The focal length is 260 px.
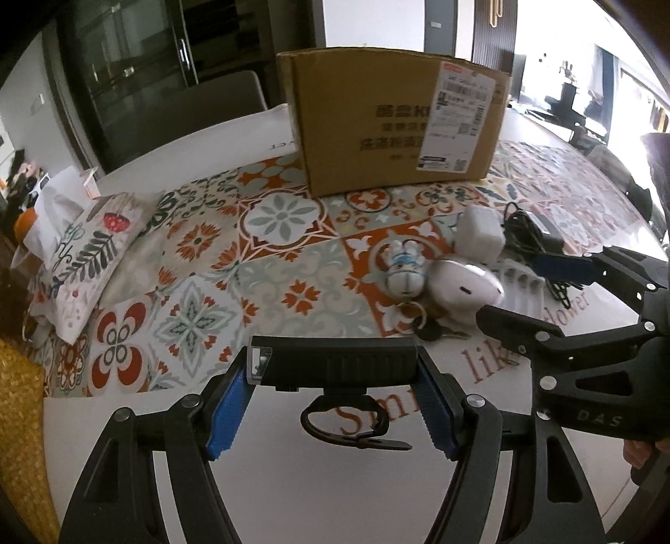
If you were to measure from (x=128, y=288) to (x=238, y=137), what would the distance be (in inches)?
13.52

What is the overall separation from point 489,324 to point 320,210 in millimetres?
189

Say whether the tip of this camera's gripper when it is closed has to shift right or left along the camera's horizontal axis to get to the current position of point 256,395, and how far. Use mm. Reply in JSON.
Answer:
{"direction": "left", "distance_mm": 49}

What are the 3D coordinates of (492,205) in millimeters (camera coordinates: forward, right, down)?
(252, 190, -94)

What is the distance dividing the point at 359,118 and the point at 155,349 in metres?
0.27

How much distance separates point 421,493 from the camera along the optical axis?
0.361 feet

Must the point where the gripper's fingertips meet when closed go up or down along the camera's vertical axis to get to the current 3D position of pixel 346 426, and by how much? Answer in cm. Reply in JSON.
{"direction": "down", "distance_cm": 5.2}

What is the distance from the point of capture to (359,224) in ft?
0.78

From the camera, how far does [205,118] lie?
0.50 metres

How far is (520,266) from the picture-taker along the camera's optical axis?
0.592 feet

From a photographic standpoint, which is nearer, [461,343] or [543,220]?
[461,343]

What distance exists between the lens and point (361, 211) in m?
0.25

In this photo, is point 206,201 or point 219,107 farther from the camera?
point 219,107

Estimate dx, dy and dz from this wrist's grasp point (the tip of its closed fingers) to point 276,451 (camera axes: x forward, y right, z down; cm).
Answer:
(0.2, -3.4, 6.8)

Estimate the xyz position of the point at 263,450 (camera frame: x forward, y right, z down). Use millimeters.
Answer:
(132, -43, 103)

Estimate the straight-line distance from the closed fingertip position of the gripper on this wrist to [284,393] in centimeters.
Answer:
5.3

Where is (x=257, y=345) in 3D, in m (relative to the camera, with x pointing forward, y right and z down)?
(0.098, -0.030, 0.025)

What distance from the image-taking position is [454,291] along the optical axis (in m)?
0.16

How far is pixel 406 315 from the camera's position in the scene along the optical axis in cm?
18.1

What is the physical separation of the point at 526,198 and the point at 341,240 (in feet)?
0.89

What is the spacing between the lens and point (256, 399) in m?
0.15

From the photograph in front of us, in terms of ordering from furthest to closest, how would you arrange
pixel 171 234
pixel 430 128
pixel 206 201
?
1. pixel 206 201
2. pixel 171 234
3. pixel 430 128

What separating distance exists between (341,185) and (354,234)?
63mm

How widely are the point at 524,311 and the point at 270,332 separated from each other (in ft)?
0.66

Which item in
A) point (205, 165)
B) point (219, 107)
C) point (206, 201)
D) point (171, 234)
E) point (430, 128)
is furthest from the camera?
point (219, 107)

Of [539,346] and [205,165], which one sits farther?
[205,165]

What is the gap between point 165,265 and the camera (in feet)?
0.74
